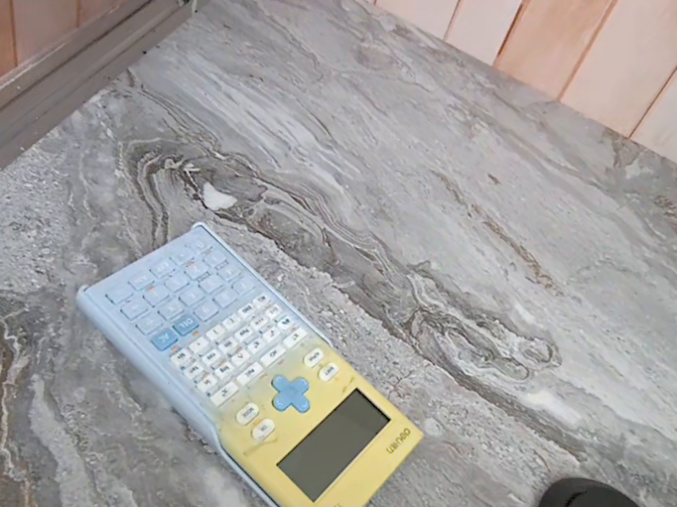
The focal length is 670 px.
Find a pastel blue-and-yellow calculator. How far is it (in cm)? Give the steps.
Location: (271, 394)
Endpoints: (136, 262), (372, 495)
Size in pixels = sqrt((372 - 136)^2 + (495 - 262)^2) = 332 px
Real size: about 15.6 cm
Depth = focal length * real size / size in pixels = 670 * 15.6 / 332 = 31.5 cm
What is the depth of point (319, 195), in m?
0.43
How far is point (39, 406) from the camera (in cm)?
29.1
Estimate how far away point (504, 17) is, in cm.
57.2
